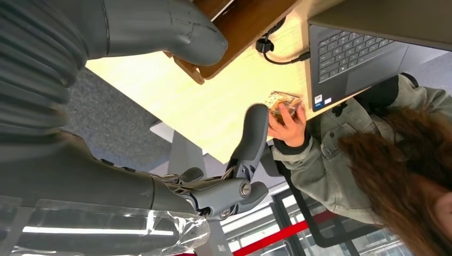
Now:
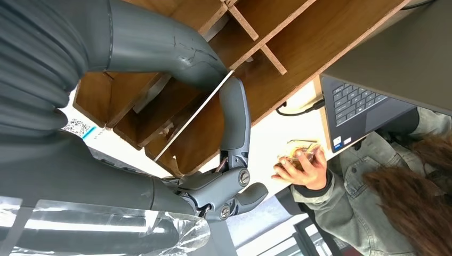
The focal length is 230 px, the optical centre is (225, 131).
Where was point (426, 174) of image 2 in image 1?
[395, 141]
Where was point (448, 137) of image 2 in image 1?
[421, 112]
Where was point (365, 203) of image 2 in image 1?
[337, 165]
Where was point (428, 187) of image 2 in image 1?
[394, 153]
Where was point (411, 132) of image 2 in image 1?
[389, 104]
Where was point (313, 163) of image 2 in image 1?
[293, 119]
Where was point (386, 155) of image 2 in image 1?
[363, 122]
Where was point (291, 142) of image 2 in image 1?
[275, 93]
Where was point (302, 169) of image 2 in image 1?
[283, 123]
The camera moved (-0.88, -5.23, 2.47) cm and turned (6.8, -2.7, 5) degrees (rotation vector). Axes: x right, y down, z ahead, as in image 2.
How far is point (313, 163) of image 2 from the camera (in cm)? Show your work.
Match in image 1: (293, 119)
Lens distortion: small
With the camera's turn undone = (293, 119) rotated by (-6.8, 2.7, -5) degrees = (305, 140)
Shift in y = 140 - 163 = -23 px
Pixels from centre = 140 - 131 = 9 px
Depth = (focal length * move down - pixels from centre * move ahead) / shift = (230 * (-5.23) - 9 * 2.47) / (-23) = (-1202.9 - 22.23) / (-23) = -1225.13 / (-23) = 53.3 cm
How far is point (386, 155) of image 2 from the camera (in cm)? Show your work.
Match in image 1: (363, 122)
Lens distortion: small
With the camera's turn undone = (363, 122) rotated by (-6.8, 2.7, -5) degrees = (378, 137)
Shift in y = 137 - 155 = -18 px
Pixels from centre = 137 - 131 = 6 px
Depth = (focal length * move down - pixels from centre * move ahead) / shift = (230 * (-5.23) - 6 * 2.47) / (-18) = (-1202.9 - 14.82) / (-18) = -1217.72 / (-18) = 67.7 cm
